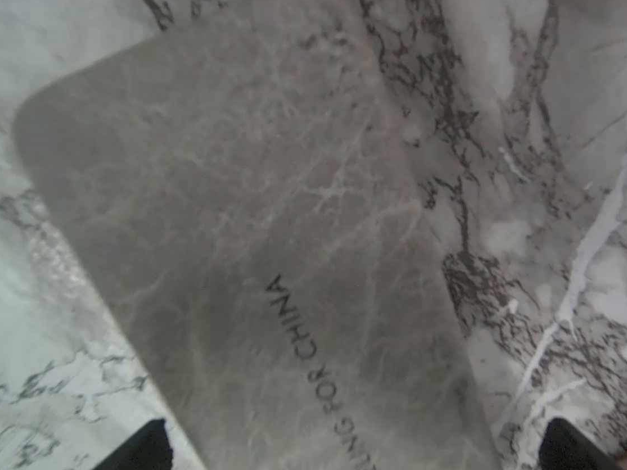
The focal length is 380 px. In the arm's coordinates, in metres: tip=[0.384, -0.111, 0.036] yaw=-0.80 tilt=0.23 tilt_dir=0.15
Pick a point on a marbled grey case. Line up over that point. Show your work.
Marbled grey case: at (214, 156)
Going straight down, the gripper lands at: (346, 438)
Error right in the image ≈ -0.024 m
Error up in the image ≈ 0.067 m
Image right, in the arm's axes = (cos(yaw), sin(yaw)) = (cos(-0.80), sin(-0.80)) = (0.697, -0.717)
Image up, in the arm's axes = (-sin(yaw), cos(yaw)) = (0.717, 0.697)
Move = error right * image right + error up * image up = -0.024 * (0.697, -0.717) + 0.067 * (0.717, 0.697) = (0.031, 0.064) m
Goal = tip + move = (0.384, -0.111) + (0.031, 0.064) = (0.415, -0.047) m
Length of the move = sqrt(0.031^2 + 0.064^2) = 0.071 m
Lined up before moving (within 0.02 m)? 0.071 >= 0.02, so no
